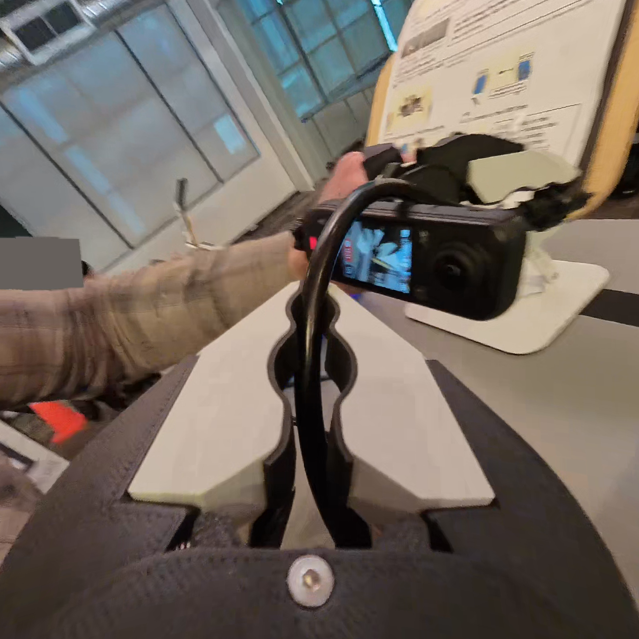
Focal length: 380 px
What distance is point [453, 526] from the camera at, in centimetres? about 6.0 centimetres
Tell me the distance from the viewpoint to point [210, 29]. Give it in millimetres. about 4644 millimetres
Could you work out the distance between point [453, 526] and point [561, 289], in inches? about 20.3 inches
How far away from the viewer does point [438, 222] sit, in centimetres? about 15.2 centimetres
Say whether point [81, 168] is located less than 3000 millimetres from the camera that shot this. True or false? false
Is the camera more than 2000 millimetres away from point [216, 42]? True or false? true
